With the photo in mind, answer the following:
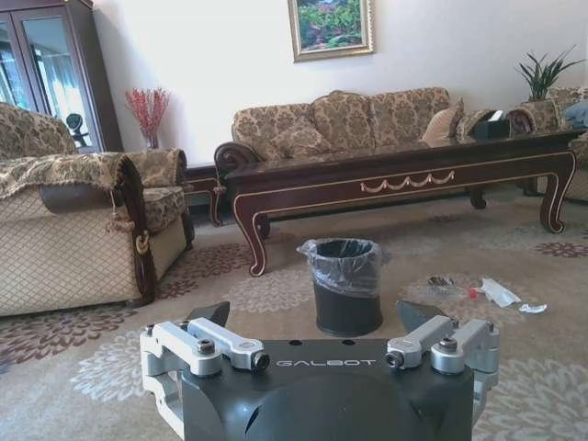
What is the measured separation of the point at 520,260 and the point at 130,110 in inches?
138.12

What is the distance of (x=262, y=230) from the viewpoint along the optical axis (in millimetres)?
2411

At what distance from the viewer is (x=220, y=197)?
2.987 m

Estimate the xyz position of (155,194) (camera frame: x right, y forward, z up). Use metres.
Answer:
(-0.707, 1.828, 0.158)

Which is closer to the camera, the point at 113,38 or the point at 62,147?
the point at 62,147

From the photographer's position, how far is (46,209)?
1.348 metres

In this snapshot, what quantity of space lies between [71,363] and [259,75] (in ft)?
10.014

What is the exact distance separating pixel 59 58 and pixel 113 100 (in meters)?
0.545

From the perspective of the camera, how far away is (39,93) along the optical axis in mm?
3069

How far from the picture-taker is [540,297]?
4.054 feet

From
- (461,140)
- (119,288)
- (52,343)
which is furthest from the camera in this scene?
(461,140)

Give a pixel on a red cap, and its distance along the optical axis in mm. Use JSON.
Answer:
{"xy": [473, 293], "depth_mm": 1246}

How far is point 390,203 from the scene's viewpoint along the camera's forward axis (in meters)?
2.847

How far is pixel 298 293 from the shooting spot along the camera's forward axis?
152.7 centimetres

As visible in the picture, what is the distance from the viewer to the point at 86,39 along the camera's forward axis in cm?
314.2

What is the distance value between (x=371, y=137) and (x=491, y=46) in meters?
1.581

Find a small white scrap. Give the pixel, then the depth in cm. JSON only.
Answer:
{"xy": [532, 310], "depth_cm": 114.4}

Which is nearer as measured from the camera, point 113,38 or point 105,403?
point 105,403

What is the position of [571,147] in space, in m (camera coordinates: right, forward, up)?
(1.664, 2.169, 0.472)

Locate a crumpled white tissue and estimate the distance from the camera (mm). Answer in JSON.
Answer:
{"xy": [498, 292], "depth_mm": 1260}
